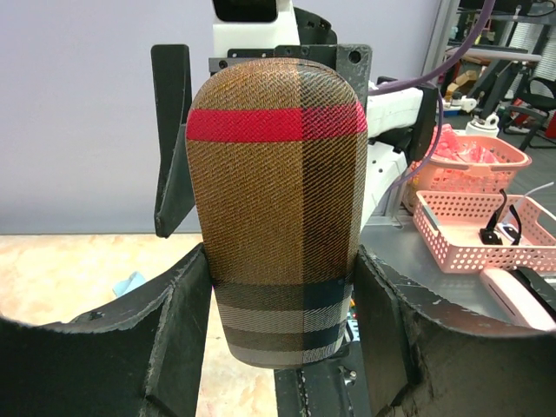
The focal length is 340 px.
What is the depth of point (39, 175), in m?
0.741
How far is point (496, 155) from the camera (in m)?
0.943
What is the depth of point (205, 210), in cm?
11.8
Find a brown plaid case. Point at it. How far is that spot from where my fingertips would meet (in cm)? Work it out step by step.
Where the fingertips would meet: at (284, 252), depth ≈ 14.9 cm
Brown plaid case: at (276, 132), depth ≈ 10.2 cm
Forward = object depth - fingertip depth = 10.2 - 14.9 = -4.7 cm
Right of the fingertips ≈ -0.3 cm
Down from the fingertips ≈ -4.2 cm
Straight-line distance = √(forward² + right² + down²) = √((-4.7)² + (-0.3)² + (-4.2)²) = 6.3 cm
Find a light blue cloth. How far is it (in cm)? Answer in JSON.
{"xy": [134, 278], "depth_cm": 61.0}
